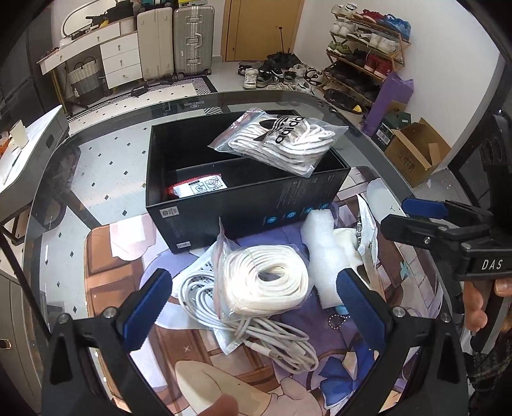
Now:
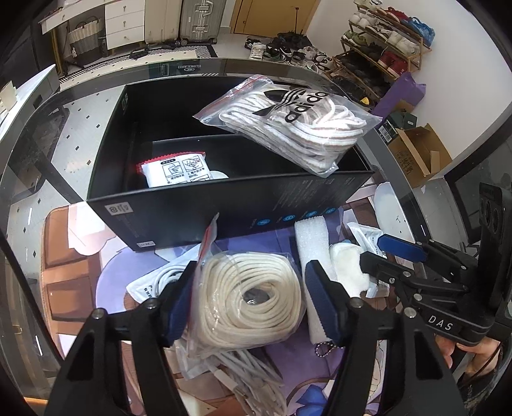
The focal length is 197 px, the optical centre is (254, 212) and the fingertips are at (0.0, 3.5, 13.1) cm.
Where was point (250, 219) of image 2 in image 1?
[261, 218]
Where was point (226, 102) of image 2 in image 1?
[232, 133]
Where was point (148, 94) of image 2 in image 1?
[171, 132]
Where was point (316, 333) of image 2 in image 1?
[324, 301]
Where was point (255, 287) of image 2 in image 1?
[267, 269]
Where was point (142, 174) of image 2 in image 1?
[174, 194]
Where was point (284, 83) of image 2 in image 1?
[274, 112]
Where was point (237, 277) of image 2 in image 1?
[251, 263]
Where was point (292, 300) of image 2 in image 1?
[300, 276]
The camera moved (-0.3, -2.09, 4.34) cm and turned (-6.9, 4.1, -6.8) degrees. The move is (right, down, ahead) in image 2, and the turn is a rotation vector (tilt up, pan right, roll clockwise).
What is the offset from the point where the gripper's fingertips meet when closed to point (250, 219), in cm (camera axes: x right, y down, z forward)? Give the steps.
In image 1: (261, 218)
Lens distortion: small
Without the rotation = (261, 218) rotated by (6.9, -4.1, 6.8) degrees = (248, 194)
Parallax in y = 194 - 219 = -25 px
Pixels from centre = 194 - 212 = -18 px
Depth = (focal length * move down - pixels from centre * move ahead) / parallax = (197 * (-2.09) - (-18) * 4.34) / (-25) = (-411.73 - (-78.12)) / (-25) = -333.61 / (-25) = 13.3 cm
Right of the camera = (x - centre x) * depth / focal length = (250 - 254) * 13.3 / 197 = -0.3 cm
Down from the camera = (y - centre y) * depth / focal length = (219 - 212) * 13.3 / 197 = 0.5 cm
From the fingertips = (right, down, depth) - fingertips = (-0.3, 0.5, 13.3) - (0.0, 3.5, 13.1) = (-0.3, -3.0, 0.2) cm
Would the fingertips close on that exact spot? no
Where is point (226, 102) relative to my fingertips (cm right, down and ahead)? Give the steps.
In image 1: (232, 133)
Lens distortion: too large to triangulate
Depth by eye ≈ 13.1 cm
Right of the camera ≈ -2.2 cm
Down from the camera ≈ -8.3 cm
From the fingertips = (right, down, depth) - fingertips = (-2.2, -8.3, 13.1) - (0.0, 3.5, 13.1) = (-2.2, -11.8, 0.0) cm
Would the fingertips close on that exact spot? no
